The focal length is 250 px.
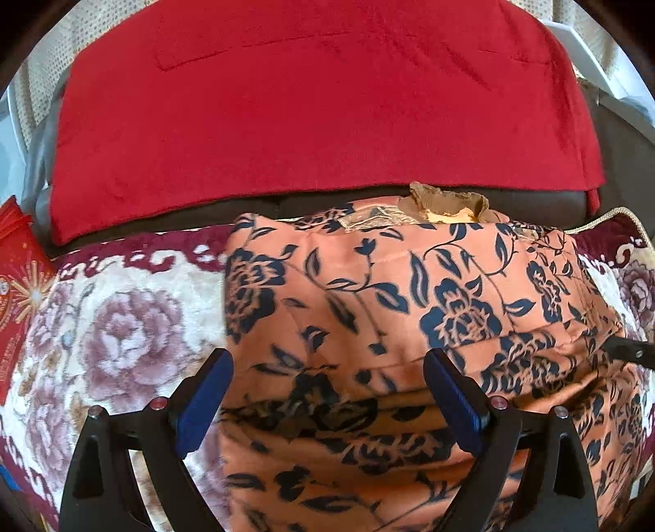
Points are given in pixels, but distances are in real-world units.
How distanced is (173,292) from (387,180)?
0.922 ft

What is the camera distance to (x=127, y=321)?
190mm

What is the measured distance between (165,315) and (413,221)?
0.27 metres

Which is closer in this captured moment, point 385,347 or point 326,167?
point 385,347

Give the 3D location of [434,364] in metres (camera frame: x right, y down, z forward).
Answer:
(0.046, 0.036, 0.097)

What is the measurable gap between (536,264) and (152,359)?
0.37 meters

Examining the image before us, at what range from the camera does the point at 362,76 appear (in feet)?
0.82

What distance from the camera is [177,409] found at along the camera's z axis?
6.4cm

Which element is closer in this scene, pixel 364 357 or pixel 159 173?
pixel 364 357

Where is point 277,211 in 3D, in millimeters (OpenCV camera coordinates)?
(-69, -94, 329)

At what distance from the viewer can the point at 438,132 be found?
271 mm

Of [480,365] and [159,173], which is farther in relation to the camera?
[159,173]

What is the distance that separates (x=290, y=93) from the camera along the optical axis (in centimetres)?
26.0

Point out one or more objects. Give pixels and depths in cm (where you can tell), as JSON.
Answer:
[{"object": "tan collar", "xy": [446, 203], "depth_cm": 29.4}, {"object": "red cloth", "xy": [319, 102], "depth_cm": 26.4}, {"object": "floral blanket", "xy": [123, 327], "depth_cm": 18.5}, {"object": "red printed box", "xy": [21, 287]}]

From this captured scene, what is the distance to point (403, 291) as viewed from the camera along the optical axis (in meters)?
0.17

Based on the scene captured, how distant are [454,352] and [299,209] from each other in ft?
0.85

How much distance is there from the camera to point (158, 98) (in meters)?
0.25

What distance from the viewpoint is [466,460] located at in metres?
0.10
